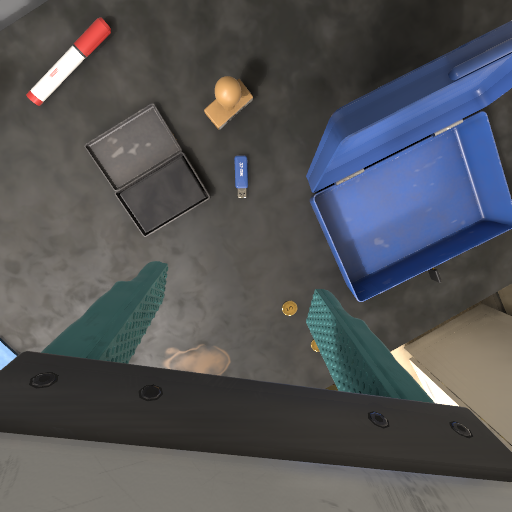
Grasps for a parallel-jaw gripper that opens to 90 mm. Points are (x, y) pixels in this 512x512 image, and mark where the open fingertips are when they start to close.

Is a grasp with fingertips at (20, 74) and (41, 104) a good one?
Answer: No

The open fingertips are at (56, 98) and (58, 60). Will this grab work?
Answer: No

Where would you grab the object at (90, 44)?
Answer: [[60, 52], [83, 76]]

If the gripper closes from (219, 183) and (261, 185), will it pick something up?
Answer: Yes

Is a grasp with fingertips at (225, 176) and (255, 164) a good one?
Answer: No

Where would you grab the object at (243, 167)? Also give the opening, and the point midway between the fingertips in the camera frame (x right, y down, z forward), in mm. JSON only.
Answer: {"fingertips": [[222, 174], [259, 179]], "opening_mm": 54, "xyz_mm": [-22, -113, 433]}

